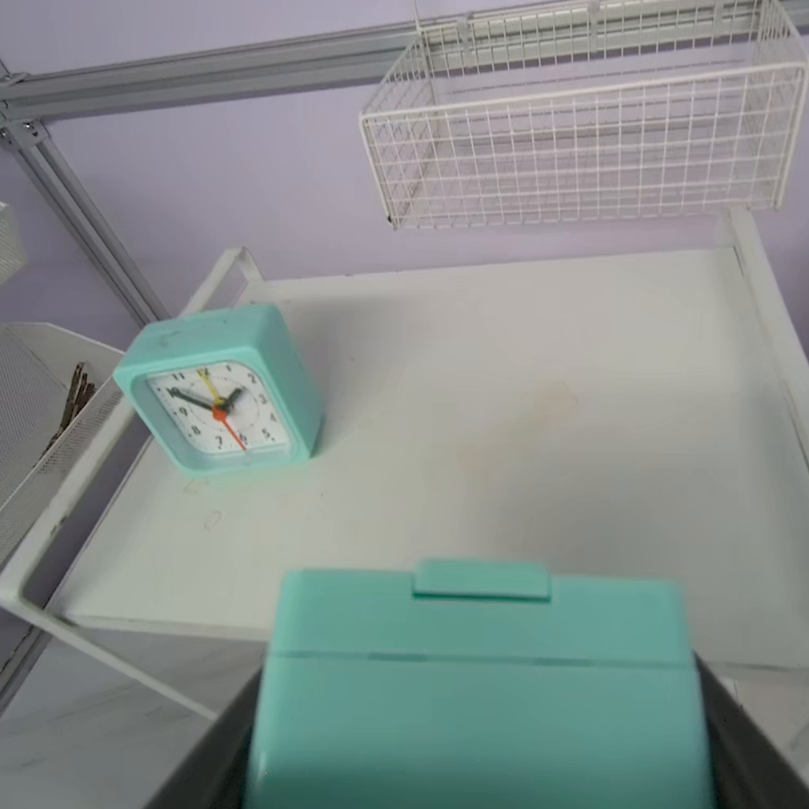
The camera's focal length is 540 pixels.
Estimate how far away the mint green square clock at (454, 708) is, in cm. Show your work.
Physical size ≈ 5.5 cm
Edges: (258, 701), (704, 717)
Size in the image = sqrt((704 - 258)^2 + (717 - 701)^2) = 446 px
Depth = focal length * physical size / size in the image = 540 * 5.5 / 446 = 6.7 cm
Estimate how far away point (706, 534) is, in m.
0.186
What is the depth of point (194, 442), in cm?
23.6
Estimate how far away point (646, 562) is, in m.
0.184
